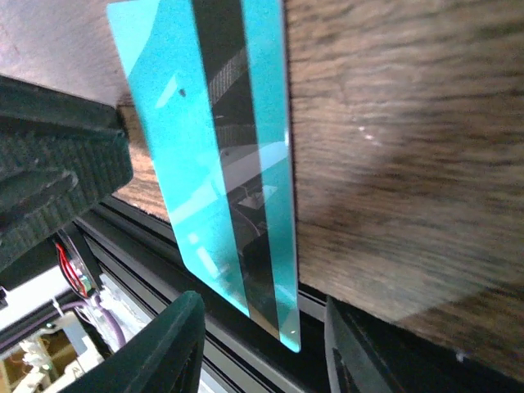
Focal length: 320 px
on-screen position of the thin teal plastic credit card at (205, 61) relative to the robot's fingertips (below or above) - above
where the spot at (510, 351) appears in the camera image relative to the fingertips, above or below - below
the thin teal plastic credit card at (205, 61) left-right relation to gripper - left
